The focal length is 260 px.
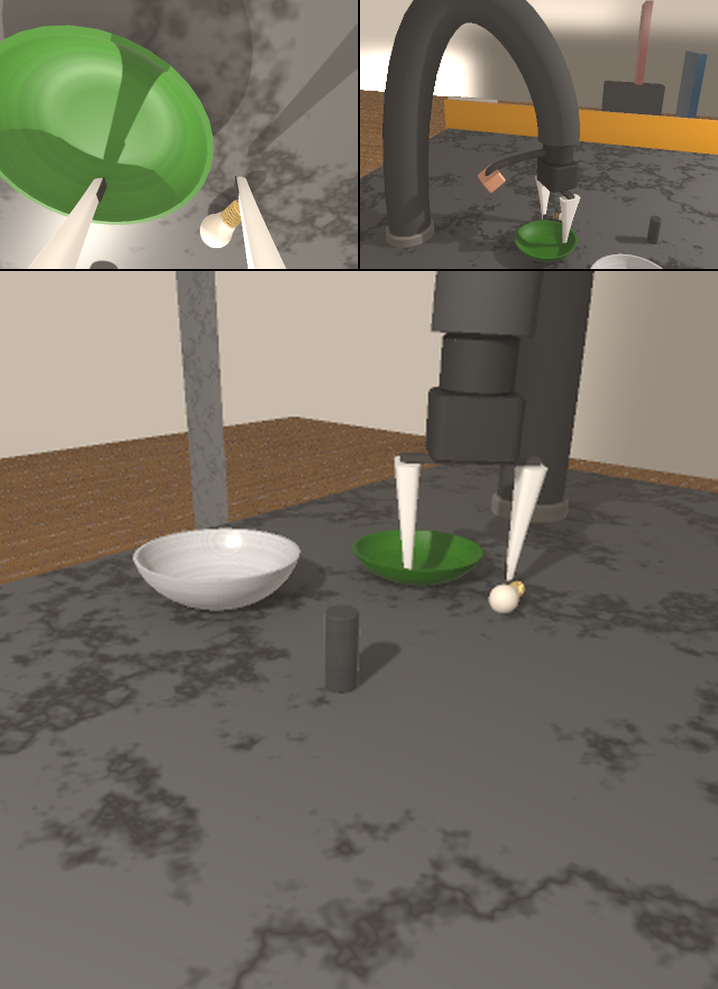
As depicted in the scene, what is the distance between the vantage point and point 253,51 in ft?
0.421

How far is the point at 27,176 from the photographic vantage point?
0.159 metres

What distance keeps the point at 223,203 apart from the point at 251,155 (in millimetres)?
47

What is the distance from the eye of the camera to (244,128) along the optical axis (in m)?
0.154

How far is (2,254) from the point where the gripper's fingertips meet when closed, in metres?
0.182

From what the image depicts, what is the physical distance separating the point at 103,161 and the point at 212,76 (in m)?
0.087

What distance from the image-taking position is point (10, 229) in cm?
22.1

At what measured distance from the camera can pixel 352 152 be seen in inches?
6.20

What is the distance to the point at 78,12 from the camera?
0.125 m

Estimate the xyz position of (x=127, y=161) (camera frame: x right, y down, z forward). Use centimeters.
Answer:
(-3.2, 1.7, 16.8)

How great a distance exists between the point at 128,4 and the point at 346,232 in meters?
0.223

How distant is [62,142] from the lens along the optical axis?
0.163 meters

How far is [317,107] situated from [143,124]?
0.325 feet

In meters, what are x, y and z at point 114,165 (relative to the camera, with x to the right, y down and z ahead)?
(-0.041, 0.020, 0.171)

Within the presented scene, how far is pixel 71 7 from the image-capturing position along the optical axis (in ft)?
0.408

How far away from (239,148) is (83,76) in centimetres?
9.7

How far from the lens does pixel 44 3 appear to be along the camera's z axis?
12.4cm

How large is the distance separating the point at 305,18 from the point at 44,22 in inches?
4.81

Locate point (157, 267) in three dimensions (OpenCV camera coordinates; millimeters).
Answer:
(-19, 121, 242)
